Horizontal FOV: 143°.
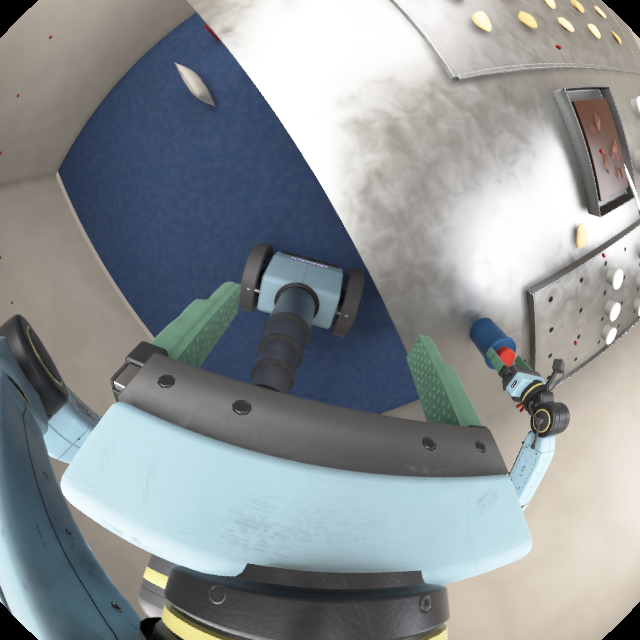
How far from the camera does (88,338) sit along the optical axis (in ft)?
3.969

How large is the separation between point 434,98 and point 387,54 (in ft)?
0.476

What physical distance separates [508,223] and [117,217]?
2068 millimetres

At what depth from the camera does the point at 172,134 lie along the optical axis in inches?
40.87

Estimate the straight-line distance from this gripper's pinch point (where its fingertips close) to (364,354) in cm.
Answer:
155.1

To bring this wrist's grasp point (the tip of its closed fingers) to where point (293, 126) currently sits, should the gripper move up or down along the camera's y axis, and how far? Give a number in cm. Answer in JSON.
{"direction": "up", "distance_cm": 40.8}

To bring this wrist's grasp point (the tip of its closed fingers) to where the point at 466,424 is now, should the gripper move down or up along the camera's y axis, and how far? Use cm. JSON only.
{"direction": "down", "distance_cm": 4.1}

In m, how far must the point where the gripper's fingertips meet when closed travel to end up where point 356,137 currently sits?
0.480

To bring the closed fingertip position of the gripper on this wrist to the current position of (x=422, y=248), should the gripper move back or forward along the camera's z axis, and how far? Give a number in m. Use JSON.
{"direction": "forward", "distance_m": 0.389}

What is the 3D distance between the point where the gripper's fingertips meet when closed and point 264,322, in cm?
148.2

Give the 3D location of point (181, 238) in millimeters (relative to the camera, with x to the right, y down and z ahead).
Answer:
(-840, -495, 1350)

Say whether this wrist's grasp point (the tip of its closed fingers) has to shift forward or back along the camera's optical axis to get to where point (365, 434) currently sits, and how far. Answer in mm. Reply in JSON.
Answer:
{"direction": "back", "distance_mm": 93}

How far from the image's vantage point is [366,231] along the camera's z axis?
0.535m

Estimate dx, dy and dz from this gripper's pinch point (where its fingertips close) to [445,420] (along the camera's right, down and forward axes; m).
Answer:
(0.050, 0.043, -0.054)

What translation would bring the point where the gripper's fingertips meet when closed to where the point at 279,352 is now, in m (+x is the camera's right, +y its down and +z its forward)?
(-0.116, 0.087, 0.541)

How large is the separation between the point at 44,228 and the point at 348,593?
2305 millimetres

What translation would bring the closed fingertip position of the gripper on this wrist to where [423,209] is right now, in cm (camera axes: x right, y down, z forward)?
(22.3, -24.6, 34.6)

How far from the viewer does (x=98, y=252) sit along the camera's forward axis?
1.399 metres

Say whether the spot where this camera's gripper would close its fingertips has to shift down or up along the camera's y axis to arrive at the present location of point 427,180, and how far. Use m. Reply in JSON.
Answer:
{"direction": "up", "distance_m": 0.305}

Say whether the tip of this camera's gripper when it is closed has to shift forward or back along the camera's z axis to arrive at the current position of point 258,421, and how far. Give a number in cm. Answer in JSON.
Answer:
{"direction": "back", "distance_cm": 9.8}
